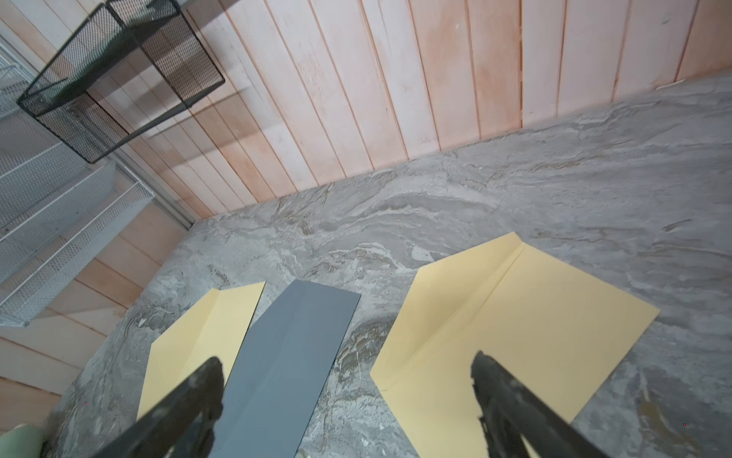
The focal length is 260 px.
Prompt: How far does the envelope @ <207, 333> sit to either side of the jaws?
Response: 250 mm to the left

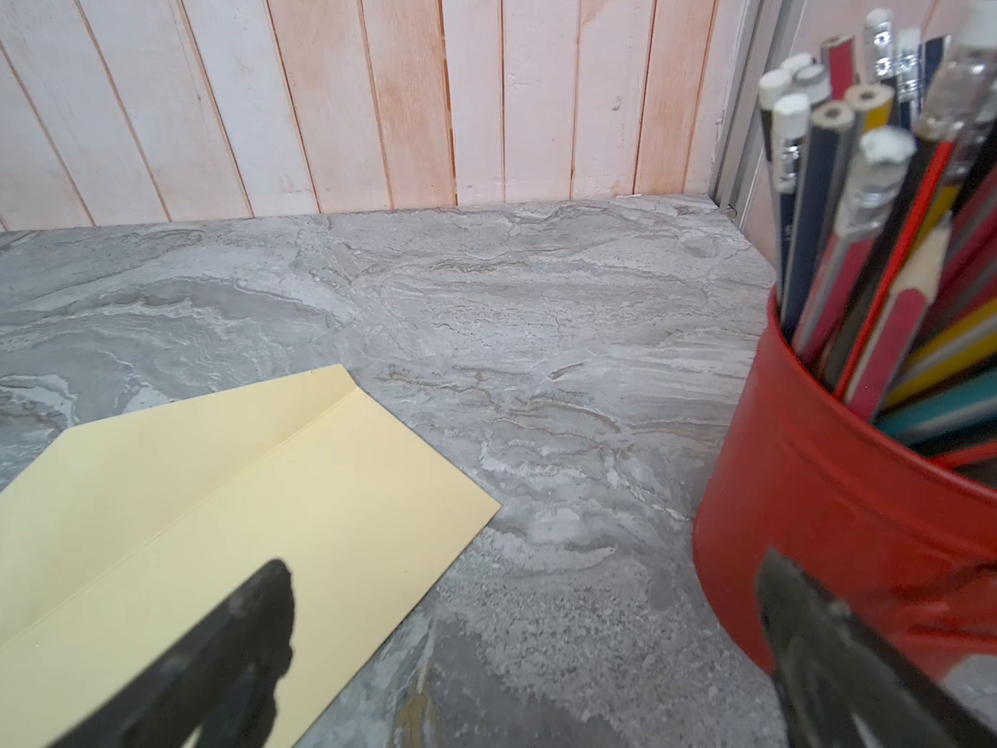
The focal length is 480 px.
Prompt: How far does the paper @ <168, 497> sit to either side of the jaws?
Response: 171 mm to the left

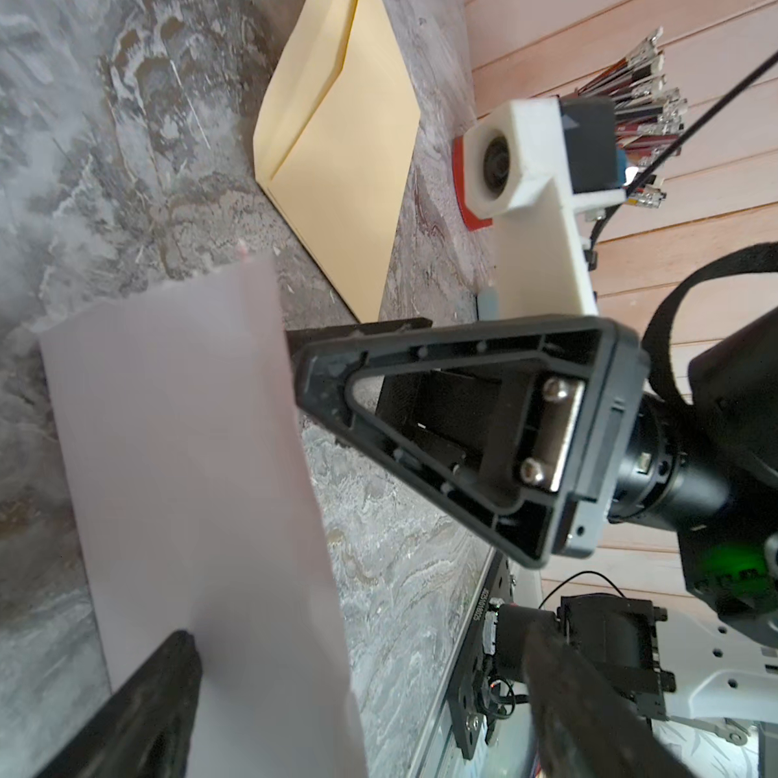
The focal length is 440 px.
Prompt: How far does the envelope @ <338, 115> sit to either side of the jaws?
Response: 14 mm to the left

